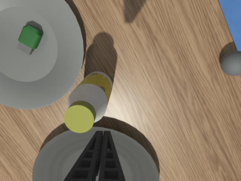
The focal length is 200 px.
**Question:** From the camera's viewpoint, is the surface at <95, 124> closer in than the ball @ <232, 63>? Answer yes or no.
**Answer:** no

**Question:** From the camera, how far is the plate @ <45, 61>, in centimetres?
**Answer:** Roughly 30.8 cm.

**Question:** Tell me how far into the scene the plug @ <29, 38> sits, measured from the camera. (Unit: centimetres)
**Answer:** Close to 28.5 cm.

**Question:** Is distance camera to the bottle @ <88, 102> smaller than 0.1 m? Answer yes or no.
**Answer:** no

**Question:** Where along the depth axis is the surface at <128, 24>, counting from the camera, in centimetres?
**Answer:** Maybe 29.2 cm.

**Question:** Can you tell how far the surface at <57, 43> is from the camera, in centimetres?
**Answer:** The surface at <57, 43> sits about 30.0 cm away.

